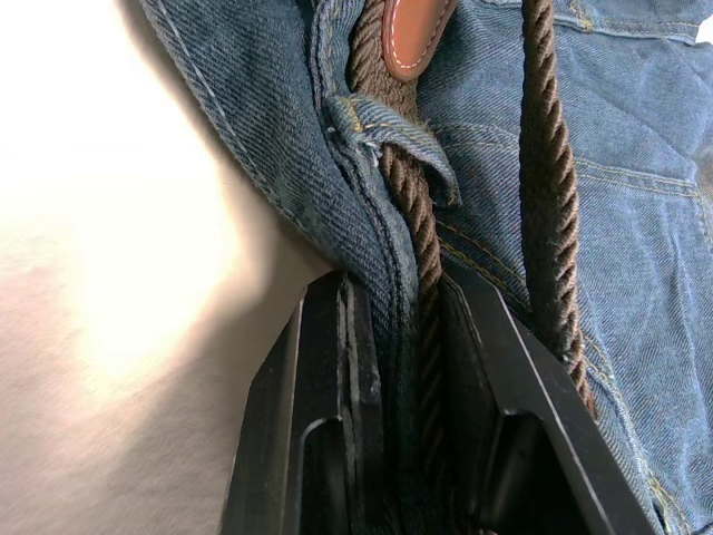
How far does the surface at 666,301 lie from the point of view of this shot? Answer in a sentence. It's roughly 180 mm from the lens.
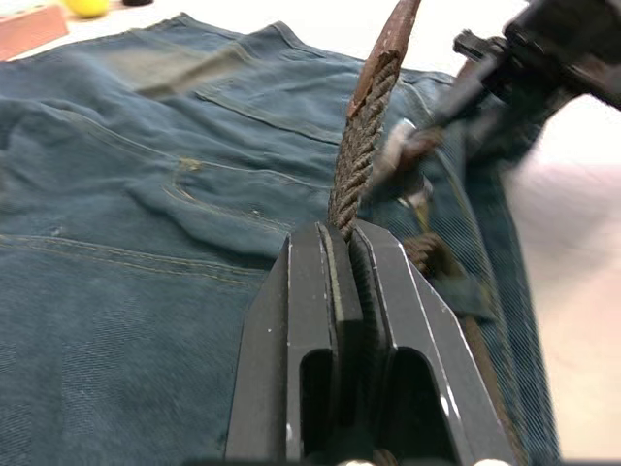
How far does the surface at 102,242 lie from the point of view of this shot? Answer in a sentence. It's roughly 199 mm from the lens.
